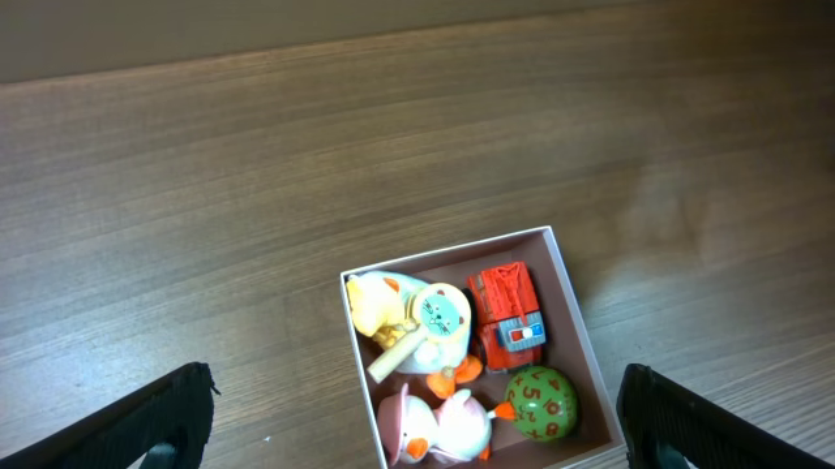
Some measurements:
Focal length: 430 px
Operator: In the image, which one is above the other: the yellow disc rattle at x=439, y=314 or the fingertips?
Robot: the yellow disc rattle at x=439, y=314
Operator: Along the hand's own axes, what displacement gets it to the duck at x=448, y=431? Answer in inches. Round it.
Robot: 1 in to the right, 9 in down, 7 in forward
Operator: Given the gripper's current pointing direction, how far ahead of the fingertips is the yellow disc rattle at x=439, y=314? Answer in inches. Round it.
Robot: 9 in
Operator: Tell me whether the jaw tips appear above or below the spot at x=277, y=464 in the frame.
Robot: above
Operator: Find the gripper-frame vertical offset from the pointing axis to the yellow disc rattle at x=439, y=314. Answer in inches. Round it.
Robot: 6 in down
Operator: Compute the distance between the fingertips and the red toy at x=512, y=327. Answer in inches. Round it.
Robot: 11 in
